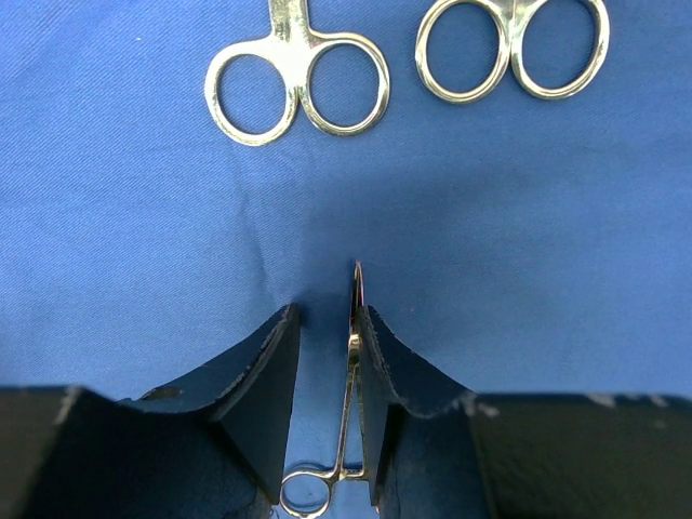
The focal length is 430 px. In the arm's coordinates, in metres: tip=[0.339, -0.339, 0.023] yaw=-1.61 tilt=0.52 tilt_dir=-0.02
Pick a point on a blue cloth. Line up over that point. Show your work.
Blue cloth: pixel (517, 226)
Where the gripper would land: (329, 308)
Error right in the picture ≈ 0.062 m
Error up in the picture ≈ 0.031 m
Picture right, in the arm's axes = (cos(yaw), sin(yaw)) = (cos(-1.61), sin(-1.61)) = (-0.039, -0.999)
Picture up, in the arm's axes = (-sin(yaw), cos(yaw)) = (0.999, -0.039)
Move = error right × picture right + error up × picture up = 0.062 × (-0.039, -0.999) + 0.031 × (0.999, -0.039) = (0.029, -0.063) m
Target = tip + move = (0.339, -0.339) + (0.029, -0.063) = (0.368, -0.402) m
Length of the move = √(0.029² + (-0.063)²) = 0.069 m
Lined up before moving (within 0.02 m)? 0.069 ≥ 0.02, so no
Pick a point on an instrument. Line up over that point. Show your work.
Instrument: pixel (294, 45)
Where the gripper would land: (329, 308)
Error right in the picture ≈ -0.009 m
Error up in the picture ≈ 0.085 m
Picture right, in the arm's axes = (cos(yaw), sin(yaw)) = (cos(-1.61), sin(-1.61)) = (-0.039, -0.999)
Picture up, in the arm's axes = (-sin(yaw), cos(yaw)) = (0.999, -0.039)
Move = error right × picture right + error up × picture up = -0.009 × (-0.039, -0.999) + 0.085 × (0.999, -0.039) = (0.085, 0.006) m
Target = tip + move = (0.339, -0.339) + (0.085, 0.006) = (0.424, -0.333) m
Length of the move = √(0.085² + 0.006²) = 0.085 m
Lined up before moving (within 0.02 m)? 0.085 ≥ 0.02, so no
